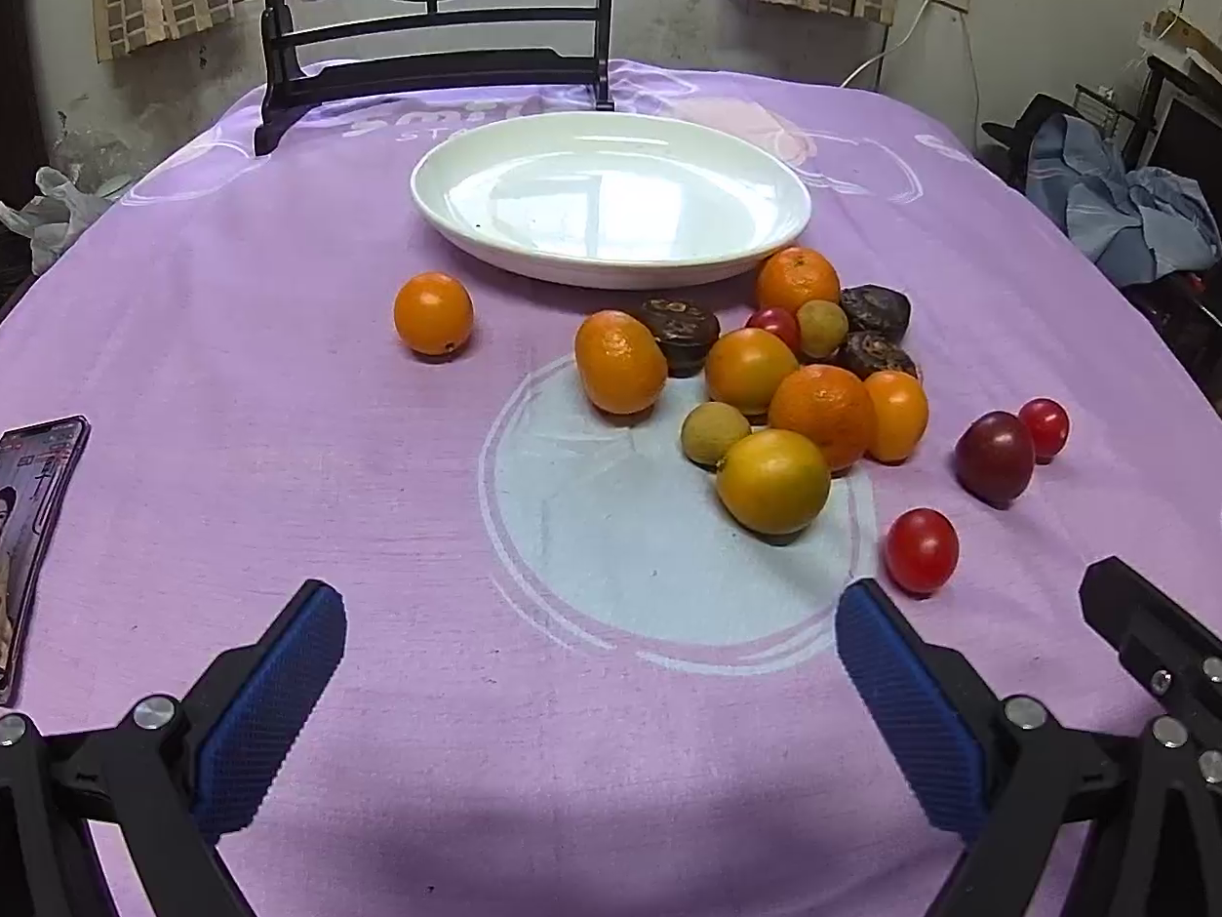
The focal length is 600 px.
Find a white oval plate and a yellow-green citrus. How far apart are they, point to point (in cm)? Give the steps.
White oval plate: at (481, 168), depth ≈ 40.3 cm
Yellow-green citrus: at (772, 480), depth ≈ 19.6 cm
Gap in the image plane ≈ 24.7 cm
Depth gap = 40.3 - 19.6 = 20.7 cm
Total distance = sqrt(gap in the image plane^2 + depth gap^2) = sqrt(24.7^2 + 20.7^2) = 32.2 cm
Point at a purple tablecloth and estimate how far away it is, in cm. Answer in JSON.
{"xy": [227, 382], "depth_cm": 25.9}
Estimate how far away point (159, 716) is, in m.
0.060
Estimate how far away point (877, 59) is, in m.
1.014
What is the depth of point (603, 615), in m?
0.189
